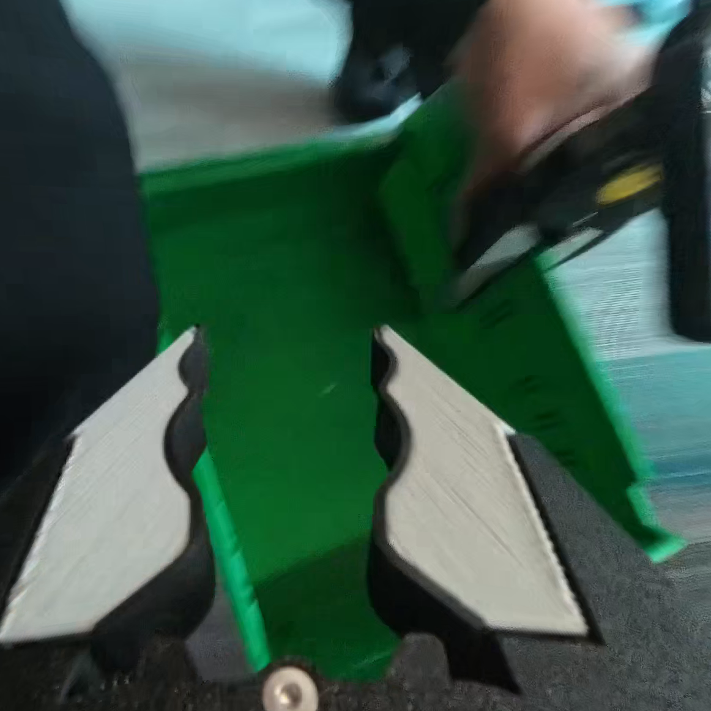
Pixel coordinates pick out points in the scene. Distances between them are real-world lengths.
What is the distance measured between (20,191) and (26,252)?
1.8 cm

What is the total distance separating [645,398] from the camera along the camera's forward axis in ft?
4.410

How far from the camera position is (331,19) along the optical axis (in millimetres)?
1431

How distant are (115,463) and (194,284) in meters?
0.247

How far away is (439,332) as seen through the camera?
0.360 m

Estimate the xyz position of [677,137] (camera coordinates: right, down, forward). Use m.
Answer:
(0.116, -0.080, 0.204)

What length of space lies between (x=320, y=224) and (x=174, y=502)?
0.972 ft

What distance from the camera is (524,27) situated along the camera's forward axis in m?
0.231

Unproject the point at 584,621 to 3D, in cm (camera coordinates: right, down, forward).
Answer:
(2.9, 3.4, 6.6)

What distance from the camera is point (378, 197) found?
367 mm

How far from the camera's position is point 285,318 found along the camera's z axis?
1.073 feet

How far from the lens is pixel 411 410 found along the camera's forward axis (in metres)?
0.102

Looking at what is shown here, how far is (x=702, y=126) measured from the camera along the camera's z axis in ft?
0.646

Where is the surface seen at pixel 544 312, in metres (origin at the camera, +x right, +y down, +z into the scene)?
(0.103, -0.023, 0.293)

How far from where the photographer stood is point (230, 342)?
0.311 m
